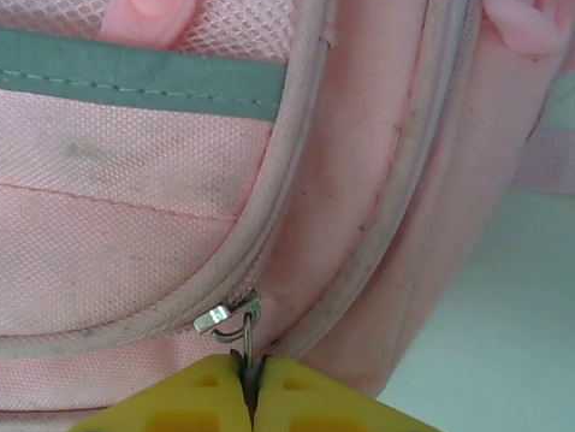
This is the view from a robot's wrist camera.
What depth would a depth sensor at the camera report for the spot at pixel (184, 163), in cm? Digits only.
Answer:
8.4
Report the depth value at the spot at pixel (409, 35). (in cm) Digits only.
Answer:
9.8
Estimate the camera's range to the spot at pixel (237, 161). (in cm) Digits only.
Answer:
8.6
